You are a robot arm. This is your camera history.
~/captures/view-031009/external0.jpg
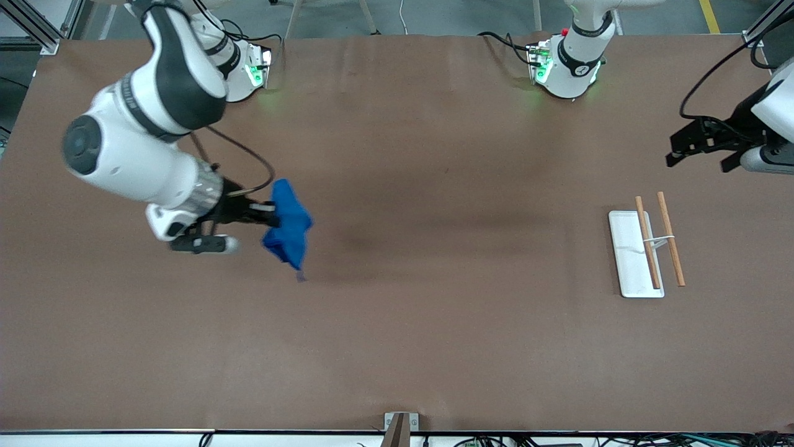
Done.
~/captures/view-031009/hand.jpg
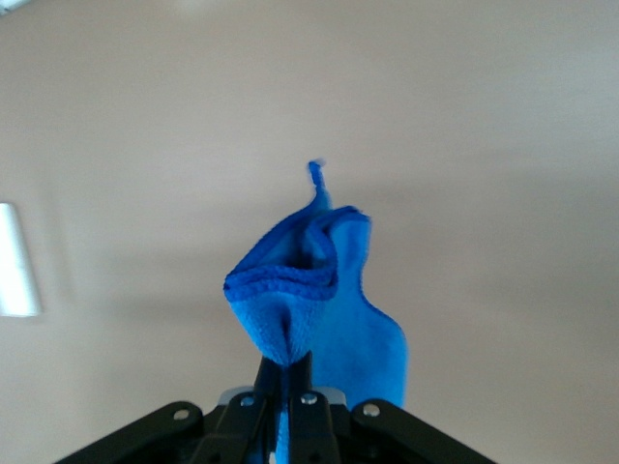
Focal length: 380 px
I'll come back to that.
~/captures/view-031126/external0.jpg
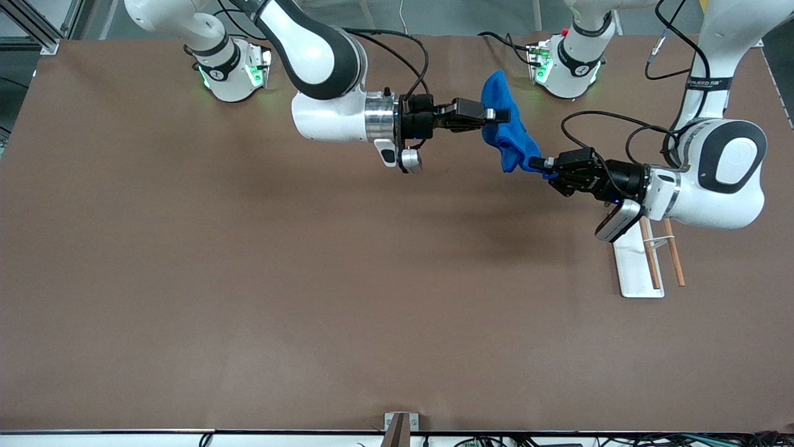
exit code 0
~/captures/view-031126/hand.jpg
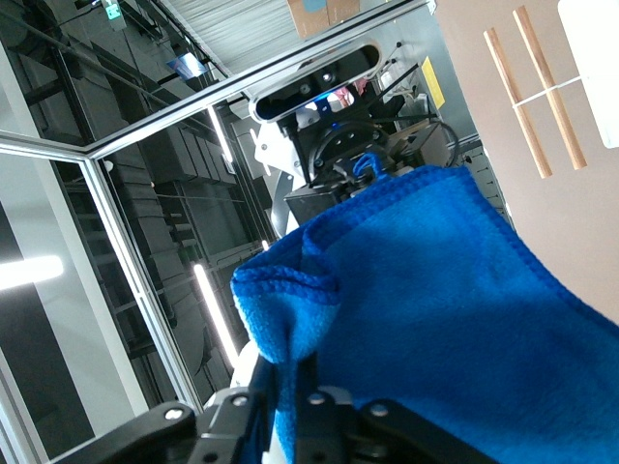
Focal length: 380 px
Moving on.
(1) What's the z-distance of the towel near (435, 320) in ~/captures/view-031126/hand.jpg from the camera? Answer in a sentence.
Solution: I'd estimate 152mm.
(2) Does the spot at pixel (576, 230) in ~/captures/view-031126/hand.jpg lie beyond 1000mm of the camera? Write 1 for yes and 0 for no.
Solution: 0
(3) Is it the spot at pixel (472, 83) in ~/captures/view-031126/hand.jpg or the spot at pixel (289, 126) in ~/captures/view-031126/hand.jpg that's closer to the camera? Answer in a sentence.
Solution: That's the spot at pixel (289, 126) in ~/captures/view-031126/hand.jpg.
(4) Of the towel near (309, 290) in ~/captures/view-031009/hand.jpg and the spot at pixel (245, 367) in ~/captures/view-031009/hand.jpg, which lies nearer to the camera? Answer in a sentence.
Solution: The towel near (309, 290) in ~/captures/view-031009/hand.jpg is nearer.
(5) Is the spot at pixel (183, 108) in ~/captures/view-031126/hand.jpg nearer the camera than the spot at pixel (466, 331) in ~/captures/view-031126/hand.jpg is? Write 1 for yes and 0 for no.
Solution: 0
